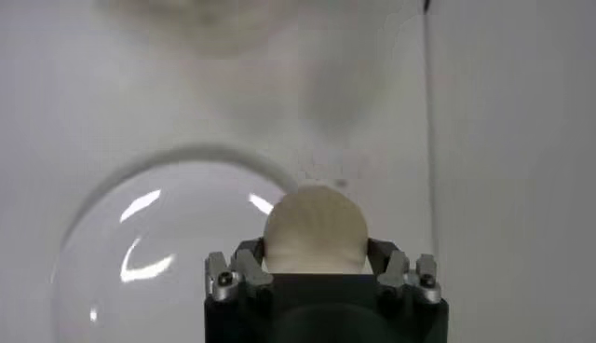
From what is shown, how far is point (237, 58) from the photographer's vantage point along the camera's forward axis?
16.28 inches

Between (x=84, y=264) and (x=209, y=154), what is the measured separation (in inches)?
7.46

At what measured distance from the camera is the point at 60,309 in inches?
13.39

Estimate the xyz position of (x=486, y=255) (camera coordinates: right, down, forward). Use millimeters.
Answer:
(225, 101, 368)

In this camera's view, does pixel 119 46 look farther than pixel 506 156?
Yes

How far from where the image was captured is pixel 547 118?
0.30 m

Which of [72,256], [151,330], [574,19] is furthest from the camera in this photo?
[151,330]

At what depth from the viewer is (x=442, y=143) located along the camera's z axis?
45.4 cm

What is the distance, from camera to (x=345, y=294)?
15.1 centimetres

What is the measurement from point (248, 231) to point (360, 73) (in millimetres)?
280

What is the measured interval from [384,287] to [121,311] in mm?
349

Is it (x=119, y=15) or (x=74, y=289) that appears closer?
(x=74, y=289)

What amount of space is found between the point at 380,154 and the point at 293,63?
0.594 ft

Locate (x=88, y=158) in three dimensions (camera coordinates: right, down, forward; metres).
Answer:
(-0.258, -0.017, 0.366)

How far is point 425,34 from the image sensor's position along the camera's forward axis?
1.579 feet

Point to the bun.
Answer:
(315, 230)

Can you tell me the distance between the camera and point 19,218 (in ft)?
1.14

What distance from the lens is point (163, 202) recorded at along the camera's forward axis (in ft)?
1.23
